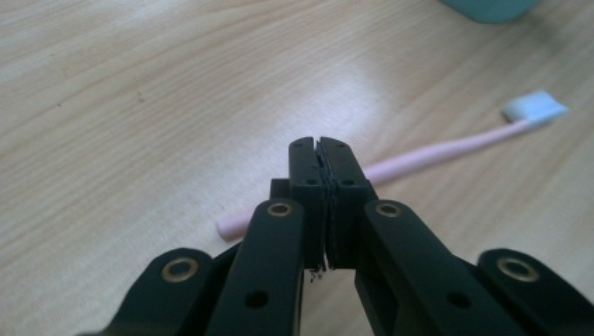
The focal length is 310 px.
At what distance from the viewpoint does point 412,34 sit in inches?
6.89

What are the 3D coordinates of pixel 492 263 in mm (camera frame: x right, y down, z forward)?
(39, 19, 60)

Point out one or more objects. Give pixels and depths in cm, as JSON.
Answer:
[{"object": "toothbrush", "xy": [420, 157], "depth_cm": 15.2}]

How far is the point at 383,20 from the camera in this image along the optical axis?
0.576ft

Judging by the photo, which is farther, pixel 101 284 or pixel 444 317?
pixel 101 284

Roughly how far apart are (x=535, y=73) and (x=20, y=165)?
0.27m

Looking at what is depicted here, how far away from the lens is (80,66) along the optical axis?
0.15 meters

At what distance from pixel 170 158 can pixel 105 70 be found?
57 mm

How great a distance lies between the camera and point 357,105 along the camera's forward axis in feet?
0.52

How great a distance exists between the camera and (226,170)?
0.14m

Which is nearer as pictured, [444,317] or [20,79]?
[444,317]

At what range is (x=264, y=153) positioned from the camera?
144mm

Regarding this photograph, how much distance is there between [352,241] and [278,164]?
0.226 feet

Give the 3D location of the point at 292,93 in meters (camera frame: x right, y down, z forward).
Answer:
(-0.003, -0.038, 0.155)

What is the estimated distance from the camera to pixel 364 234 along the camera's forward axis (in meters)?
0.07

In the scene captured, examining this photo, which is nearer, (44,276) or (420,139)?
(44,276)

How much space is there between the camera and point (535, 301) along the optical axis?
0.05m

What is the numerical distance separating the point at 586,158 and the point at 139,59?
241 millimetres
